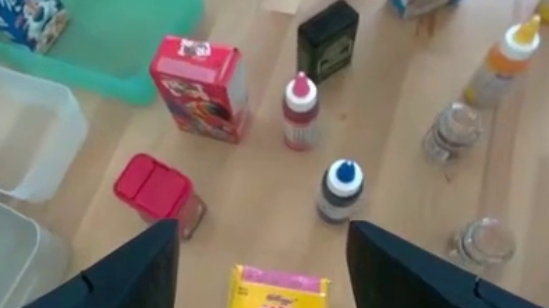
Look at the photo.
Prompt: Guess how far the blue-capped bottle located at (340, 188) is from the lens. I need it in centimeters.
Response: 36.9 centimeters.

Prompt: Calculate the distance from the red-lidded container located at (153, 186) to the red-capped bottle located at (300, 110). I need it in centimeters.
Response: 14.6 centimeters.

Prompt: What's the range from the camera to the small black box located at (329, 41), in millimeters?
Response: 451 millimeters.

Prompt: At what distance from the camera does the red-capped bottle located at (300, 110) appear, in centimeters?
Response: 41.0 centimeters.

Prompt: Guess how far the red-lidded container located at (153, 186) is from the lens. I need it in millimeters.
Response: 390 millimeters.

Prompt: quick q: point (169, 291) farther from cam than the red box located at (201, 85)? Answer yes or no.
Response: No.

